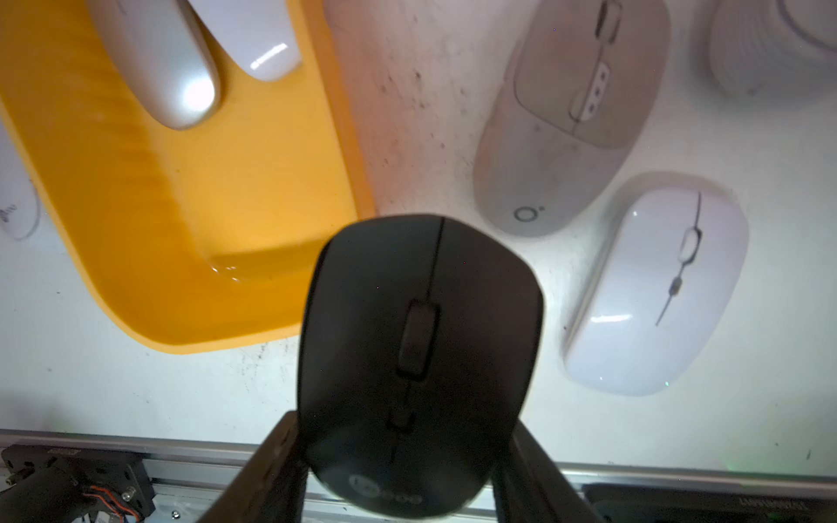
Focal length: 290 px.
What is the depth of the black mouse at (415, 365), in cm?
7.5
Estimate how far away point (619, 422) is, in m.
0.197
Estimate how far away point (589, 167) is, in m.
0.129
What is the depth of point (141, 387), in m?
0.276
